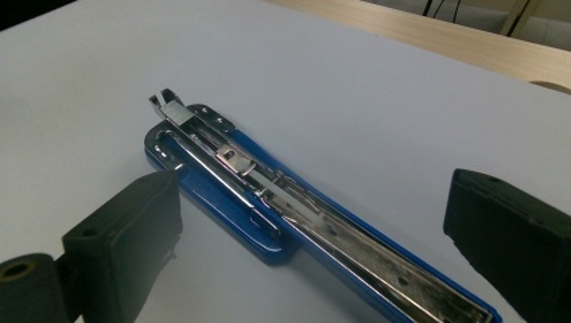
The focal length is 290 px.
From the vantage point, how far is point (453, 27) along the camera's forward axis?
0.324 meters

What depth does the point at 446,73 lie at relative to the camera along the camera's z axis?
24.1cm

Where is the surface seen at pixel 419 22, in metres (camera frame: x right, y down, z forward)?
(0.155, -0.161, 0.336)

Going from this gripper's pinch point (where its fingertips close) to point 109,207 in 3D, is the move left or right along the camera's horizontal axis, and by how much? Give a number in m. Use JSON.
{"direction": "left", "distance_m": 0.050}

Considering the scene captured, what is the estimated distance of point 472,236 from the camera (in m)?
0.082

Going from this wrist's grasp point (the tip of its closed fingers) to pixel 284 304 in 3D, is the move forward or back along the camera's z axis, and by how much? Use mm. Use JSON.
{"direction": "forward", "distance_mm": 31}

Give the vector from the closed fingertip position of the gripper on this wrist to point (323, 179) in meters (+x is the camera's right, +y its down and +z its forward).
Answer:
(0.016, 0.005, 0.075)

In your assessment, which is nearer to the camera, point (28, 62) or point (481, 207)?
point (481, 207)

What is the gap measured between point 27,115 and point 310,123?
0.248 meters

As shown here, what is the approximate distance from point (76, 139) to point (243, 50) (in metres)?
0.166

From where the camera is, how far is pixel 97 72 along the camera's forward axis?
28.8 centimetres

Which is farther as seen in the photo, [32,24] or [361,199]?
[32,24]

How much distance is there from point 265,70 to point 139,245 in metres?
0.223

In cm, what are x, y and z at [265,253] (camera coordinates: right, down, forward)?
(-1.0, 4.8, 15.1)

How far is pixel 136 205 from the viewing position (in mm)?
70

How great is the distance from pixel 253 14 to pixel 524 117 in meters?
0.279

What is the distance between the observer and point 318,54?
0.898 feet

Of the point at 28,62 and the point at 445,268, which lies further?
the point at 28,62

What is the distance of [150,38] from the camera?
320 millimetres

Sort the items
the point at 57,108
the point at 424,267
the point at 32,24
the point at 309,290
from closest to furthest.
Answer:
the point at 424,267, the point at 309,290, the point at 57,108, the point at 32,24

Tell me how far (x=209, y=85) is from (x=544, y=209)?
242 mm

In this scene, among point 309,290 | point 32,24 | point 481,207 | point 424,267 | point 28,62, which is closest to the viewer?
point 481,207

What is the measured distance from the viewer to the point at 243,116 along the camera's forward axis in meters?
0.230

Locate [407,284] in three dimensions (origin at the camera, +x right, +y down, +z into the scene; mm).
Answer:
(46, 47, 110)

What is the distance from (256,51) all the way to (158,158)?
0.497ft

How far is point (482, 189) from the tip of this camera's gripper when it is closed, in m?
0.056

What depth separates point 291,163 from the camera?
197 millimetres
